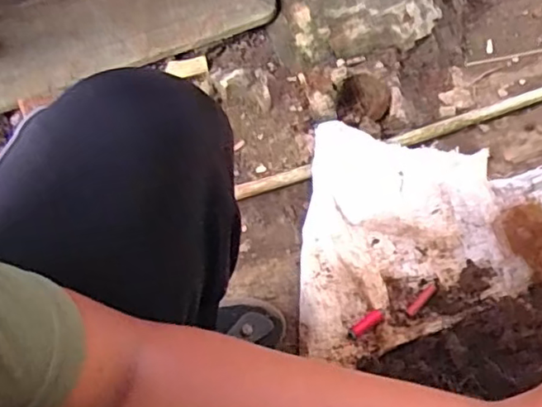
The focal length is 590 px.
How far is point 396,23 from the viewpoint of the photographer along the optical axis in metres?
0.945

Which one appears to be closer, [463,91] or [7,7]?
[7,7]

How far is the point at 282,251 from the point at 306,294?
81 mm

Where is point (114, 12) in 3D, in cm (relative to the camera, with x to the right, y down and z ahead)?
(-24.1, -29.5, 93.7)

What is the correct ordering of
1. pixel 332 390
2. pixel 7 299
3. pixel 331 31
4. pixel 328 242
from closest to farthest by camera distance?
pixel 7 299 < pixel 332 390 < pixel 328 242 < pixel 331 31

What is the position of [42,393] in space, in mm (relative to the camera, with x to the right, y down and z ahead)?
(-120, 100, 317)

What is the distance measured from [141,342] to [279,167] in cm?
56.0

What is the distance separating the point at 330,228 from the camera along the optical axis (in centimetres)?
85.2

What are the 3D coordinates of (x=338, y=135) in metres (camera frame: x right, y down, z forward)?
(0.102, -0.102, 0.885)

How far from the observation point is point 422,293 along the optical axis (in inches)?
31.98

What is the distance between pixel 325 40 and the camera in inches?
37.20

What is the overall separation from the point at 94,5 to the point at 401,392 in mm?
785

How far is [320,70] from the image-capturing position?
3.056 ft

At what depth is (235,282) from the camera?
2.779 ft

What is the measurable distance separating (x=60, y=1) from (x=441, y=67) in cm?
60.7

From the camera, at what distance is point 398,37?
944 mm

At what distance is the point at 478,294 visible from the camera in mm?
805

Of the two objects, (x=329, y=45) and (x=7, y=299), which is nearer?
(x=7, y=299)

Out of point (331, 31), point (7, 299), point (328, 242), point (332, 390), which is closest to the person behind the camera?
point (7, 299)

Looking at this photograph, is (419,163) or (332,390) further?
(419,163)

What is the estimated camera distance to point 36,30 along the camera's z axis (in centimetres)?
92.9

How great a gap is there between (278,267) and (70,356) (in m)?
0.532

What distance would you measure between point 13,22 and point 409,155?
620 mm
